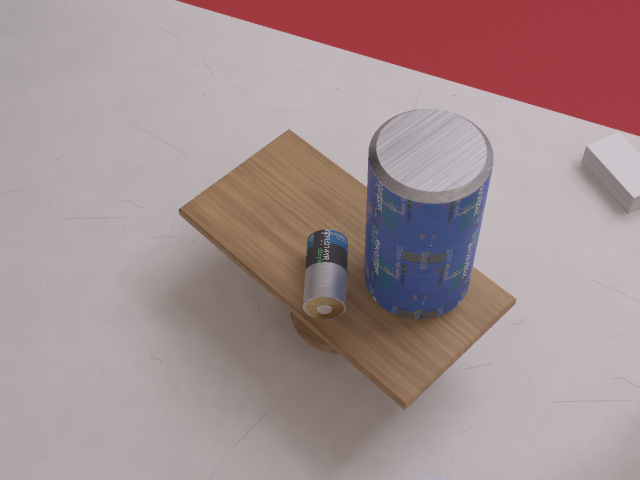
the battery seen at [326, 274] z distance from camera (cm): 56
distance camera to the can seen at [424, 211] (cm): 48
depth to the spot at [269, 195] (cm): 63
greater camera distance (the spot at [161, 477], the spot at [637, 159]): spot at [637, 159]
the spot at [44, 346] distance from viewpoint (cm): 65
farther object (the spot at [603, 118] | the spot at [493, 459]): spot at [603, 118]
